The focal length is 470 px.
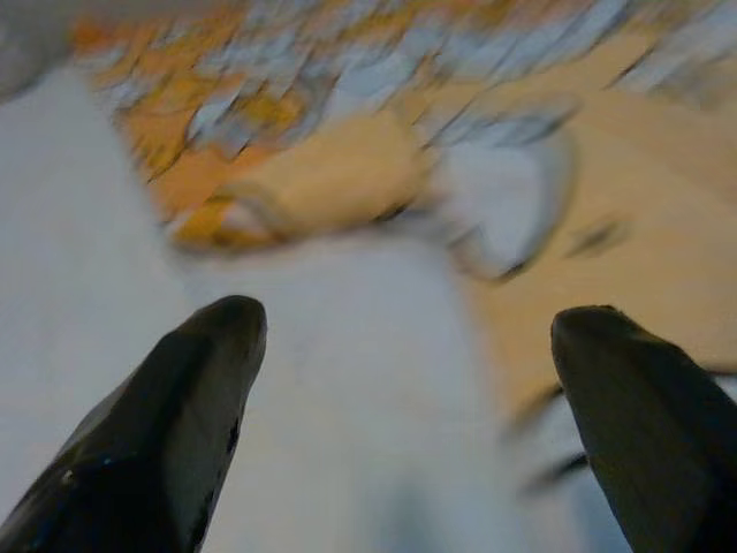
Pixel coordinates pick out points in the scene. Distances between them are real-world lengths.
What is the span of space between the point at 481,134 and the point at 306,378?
0.652ft

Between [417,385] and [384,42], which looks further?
[384,42]

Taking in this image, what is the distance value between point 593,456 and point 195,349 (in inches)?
2.93

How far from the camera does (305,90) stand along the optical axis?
51.8cm

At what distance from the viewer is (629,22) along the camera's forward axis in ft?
1.632

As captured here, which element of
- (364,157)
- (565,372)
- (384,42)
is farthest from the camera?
(384,42)

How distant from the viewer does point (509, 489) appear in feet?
0.650

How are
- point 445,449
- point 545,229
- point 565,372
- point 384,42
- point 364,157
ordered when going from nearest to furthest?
point 565,372 → point 445,449 → point 545,229 → point 364,157 → point 384,42

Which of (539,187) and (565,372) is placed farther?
(539,187)

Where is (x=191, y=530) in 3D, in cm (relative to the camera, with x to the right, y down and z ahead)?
(-2.7, 3.7, 6.8)

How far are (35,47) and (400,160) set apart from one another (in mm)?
920

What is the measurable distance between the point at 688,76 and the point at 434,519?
1.330ft

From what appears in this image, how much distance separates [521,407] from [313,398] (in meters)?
0.100

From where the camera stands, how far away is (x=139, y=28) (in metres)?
0.926

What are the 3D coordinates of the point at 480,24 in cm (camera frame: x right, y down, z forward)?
(13.7, -32.1, 58.7)

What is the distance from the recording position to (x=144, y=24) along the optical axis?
37.11 inches

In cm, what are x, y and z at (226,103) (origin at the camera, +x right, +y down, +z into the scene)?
(-16.7, -20.0, 53.1)

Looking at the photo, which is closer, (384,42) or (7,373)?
(7,373)

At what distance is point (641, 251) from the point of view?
24.5 cm

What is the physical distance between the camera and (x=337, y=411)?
23.0 centimetres

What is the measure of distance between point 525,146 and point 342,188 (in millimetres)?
123

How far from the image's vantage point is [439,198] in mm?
308

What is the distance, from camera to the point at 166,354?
72 mm
